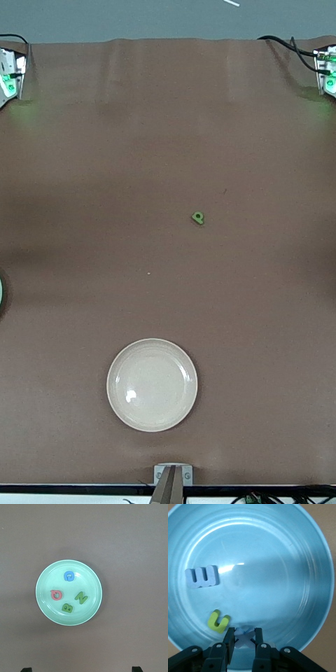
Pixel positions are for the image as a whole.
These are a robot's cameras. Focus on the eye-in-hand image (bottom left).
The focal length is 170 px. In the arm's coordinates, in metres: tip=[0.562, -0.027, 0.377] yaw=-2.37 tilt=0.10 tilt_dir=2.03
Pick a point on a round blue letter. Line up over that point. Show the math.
Round blue letter: pixel (69, 575)
Going straight down, the gripper lands at: (92, 603)
Offset right in the picture ≈ -0.068 m
Offset up in the picture ≈ 0.083 m
Picture right, in the arm's axes = (cos(yaw), sin(yaw)) = (cos(-2.37), sin(-2.37)) = (-0.717, -0.697)
Picture up, in the arm's axes = (-sin(yaw), cos(yaw)) = (0.697, -0.717)
Move = offset right × picture right + offset up × picture up = -0.068 × (-0.717, -0.697) + 0.083 × (0.697, -0.717) = (0.107, -0.012) m
Target = tip + move = (0.562, -0.027) + (0.107, -0.012) = (0.669, -0.039) m
Distance to move = √(0.107² + (-0.012)²) = 0.108 m
Already lined up (within 0.02 m)? 0.108 ≥ 0.02, so no
